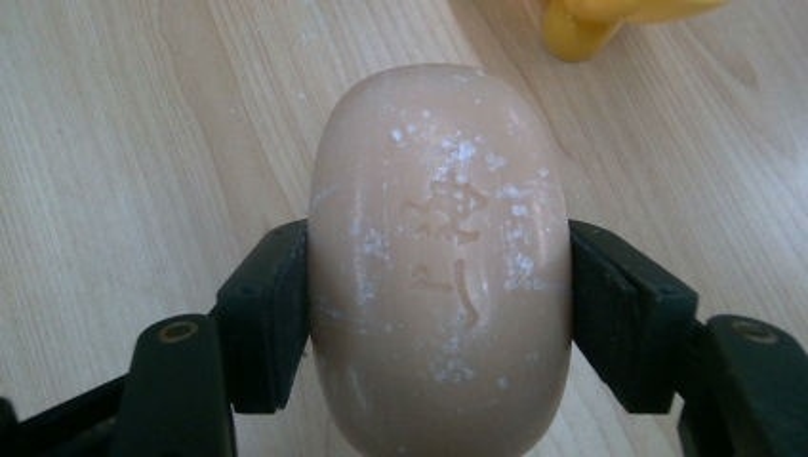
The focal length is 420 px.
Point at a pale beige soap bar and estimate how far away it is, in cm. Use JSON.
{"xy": [441, 311], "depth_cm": 7.5}
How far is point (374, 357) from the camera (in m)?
0.08
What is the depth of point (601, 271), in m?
0.08
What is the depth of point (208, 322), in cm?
6.6
